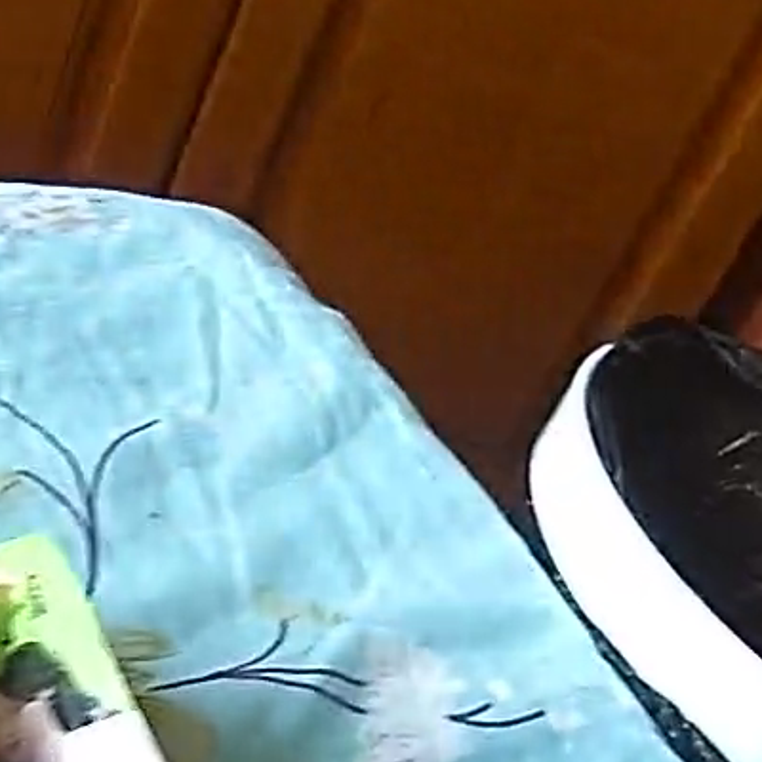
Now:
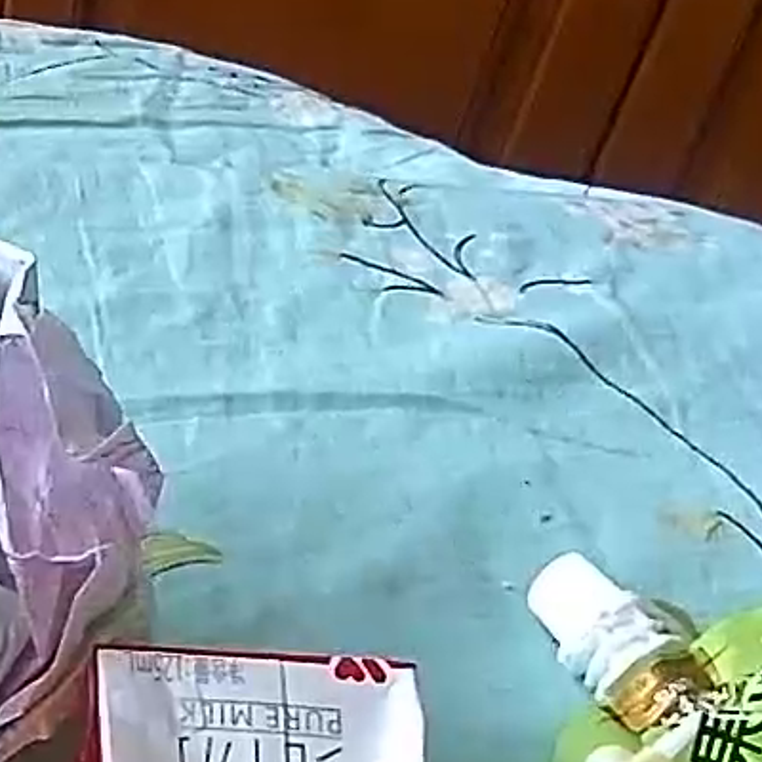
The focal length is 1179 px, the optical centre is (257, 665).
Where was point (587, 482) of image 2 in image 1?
out of view
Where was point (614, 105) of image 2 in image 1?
[191, 112]
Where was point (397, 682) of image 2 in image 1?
out of view
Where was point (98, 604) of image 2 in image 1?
out of view
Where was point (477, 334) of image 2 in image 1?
out of view
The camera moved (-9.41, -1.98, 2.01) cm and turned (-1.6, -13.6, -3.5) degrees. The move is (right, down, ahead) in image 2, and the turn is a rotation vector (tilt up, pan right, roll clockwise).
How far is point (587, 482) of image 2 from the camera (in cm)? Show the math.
In image 1: out of view, so can't triangulate
Depth by eye ≈ 25.3 cm
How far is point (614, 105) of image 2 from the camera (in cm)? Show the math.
In image 1: (191, 112)
Lens distortion: too large to triangulate
Depth by eye ≈ 75.5 cm
